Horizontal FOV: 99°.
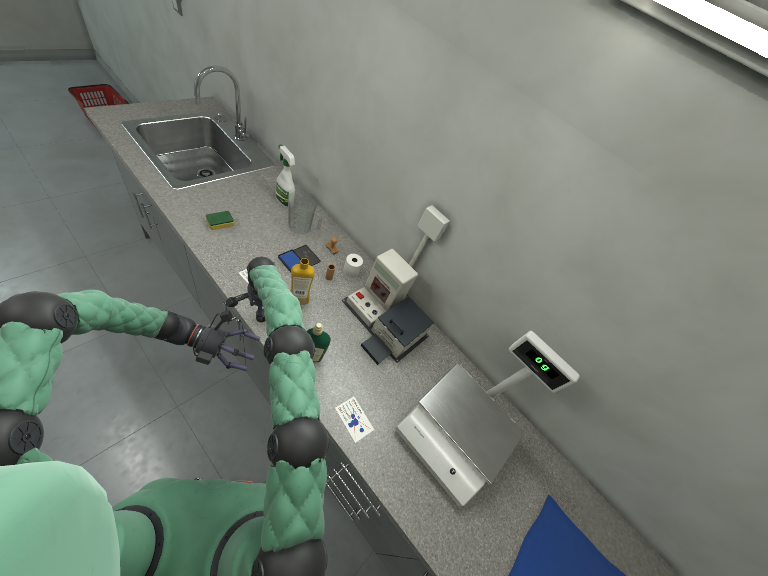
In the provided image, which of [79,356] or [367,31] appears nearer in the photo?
[367,31]

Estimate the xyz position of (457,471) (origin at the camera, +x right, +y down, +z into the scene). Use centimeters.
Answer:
(22.8, 57.0, 101.9)

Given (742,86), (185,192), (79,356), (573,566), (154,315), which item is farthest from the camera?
(79,356)

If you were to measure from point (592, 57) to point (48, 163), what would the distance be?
134.11 inches

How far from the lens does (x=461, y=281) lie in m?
1.208

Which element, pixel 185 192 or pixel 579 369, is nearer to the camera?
pixel 579 369

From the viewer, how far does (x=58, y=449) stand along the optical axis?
1.517m

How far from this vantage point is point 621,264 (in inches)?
32.19

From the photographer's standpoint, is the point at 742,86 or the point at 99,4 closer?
the point at 742,86

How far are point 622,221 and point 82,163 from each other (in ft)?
11.272

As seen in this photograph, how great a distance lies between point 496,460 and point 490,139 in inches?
38.09

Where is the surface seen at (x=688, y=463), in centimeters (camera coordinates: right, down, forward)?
(84.9, 48.9, 91.5)

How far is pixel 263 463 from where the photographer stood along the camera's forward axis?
1715 millimetres

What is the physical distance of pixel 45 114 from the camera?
2681 mm

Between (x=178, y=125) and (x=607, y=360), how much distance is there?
218.2cm

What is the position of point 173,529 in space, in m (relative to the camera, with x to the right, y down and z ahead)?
(-0.409, 0.469, 0.637)

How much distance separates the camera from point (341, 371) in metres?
1.172

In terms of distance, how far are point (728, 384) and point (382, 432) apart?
91.0 cm

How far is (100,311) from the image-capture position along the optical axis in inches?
25.02

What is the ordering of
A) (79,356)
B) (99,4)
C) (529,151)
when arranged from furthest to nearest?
(99,4), (79,356), (529,151)

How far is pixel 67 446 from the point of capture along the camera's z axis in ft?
5.027

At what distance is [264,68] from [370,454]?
5.432 ft

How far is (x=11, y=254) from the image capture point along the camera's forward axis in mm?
1963
